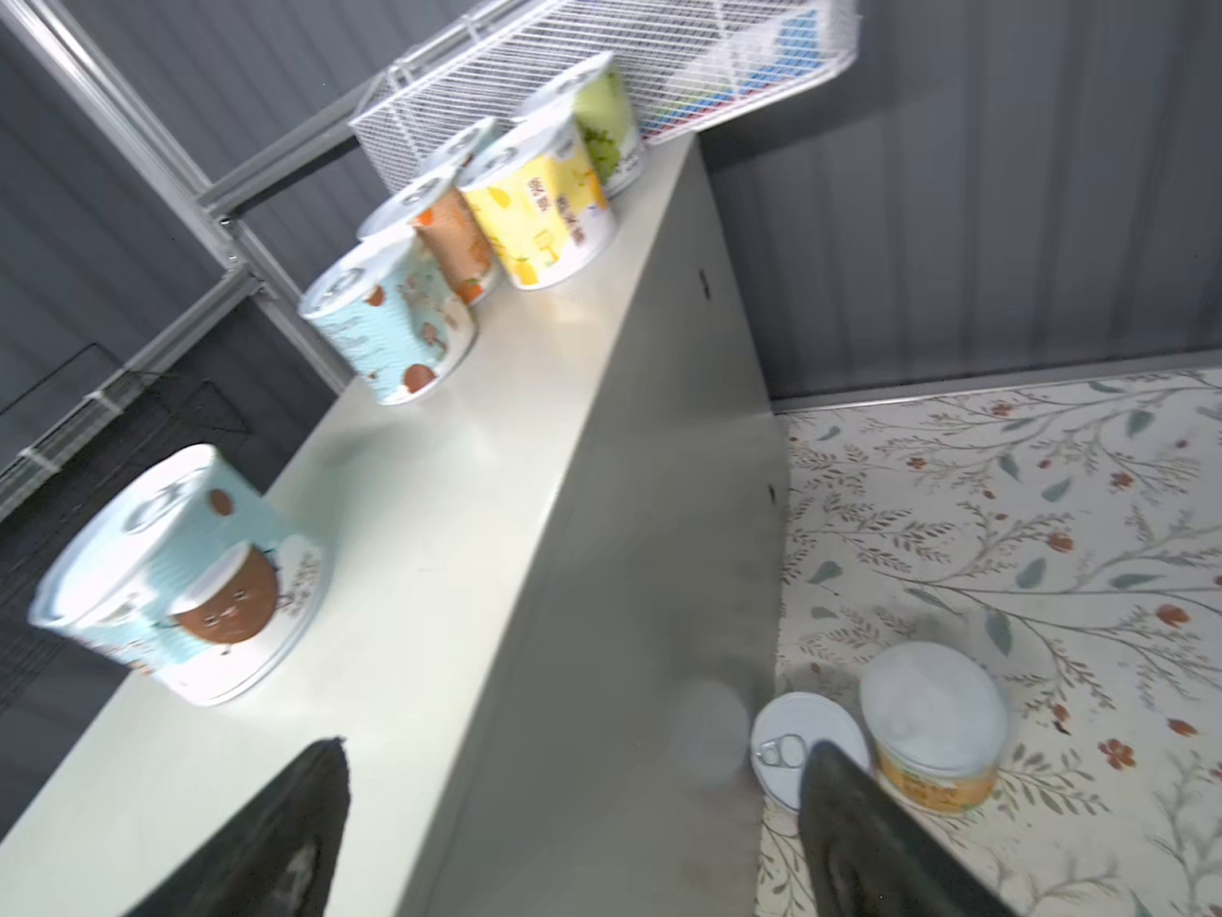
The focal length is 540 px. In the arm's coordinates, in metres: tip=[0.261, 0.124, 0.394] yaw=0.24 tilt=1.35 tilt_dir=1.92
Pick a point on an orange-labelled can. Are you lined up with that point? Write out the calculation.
Orange-labelled can: at (932, 719)
Going straight down, the gripper lands: below the image
Gap right in the image ~ 0.106 m
Gap up in the image ~ 0.112 m
Image right, in the arm's axes = (cos(yaw), sin(yaw)) = (cos(0.24), sin(0.24)) = (0.971, 0.238)
Image up, in the arm's axes = (-sin(yaw), cos(yaw)) = (-0.238, 0.971)
Move = gap right * image right + gap up * image up = 0.106 * (0.971, 0.238) + 0.112 * (-0.238, 0.971) = (0.076, 0.134) m
Target = tip + move = (0.261, 0.124) + (0.076, 0.134) = (0.337, 0.258) m
Distance to move = sqrt(0.076**2 + 0.134**2) = 0.154 m
Lined up (within 0.02 m)? 0.154 >= 0.02, so no
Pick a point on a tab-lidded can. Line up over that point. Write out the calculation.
Tab-lidded can: at (788, 727)
Going straight down, the gripper lands: below the image
Gap right in the image ~ 0.023 m
Gap up in the image ~ 0.135 m
Image right, in the arm's axes = (cos(yaw), sin(yaw)) = (cos(0.24), sin(0.24)) = (0.971, 0.238)
Image up, in the arm's axes = (-sin(yaw), cos(yaw)) = (-0.238, 0.971)
Move = gap right * image right + gap up * image up = 0.023 * (0.971, 0.238) + 0.135 * (-0.238, 0.971) = (-0.010, 0.137) m
Target = tip + move = (0.261, 0.124) + (-0.010, 0.137) = (0.251, 0.261) m
Distance to move = sqrt((-0.010)**2 + 0.137**2) = 0.137 m
Lined up already (within 0.02 m)? 0.137 >= 0.02, so no
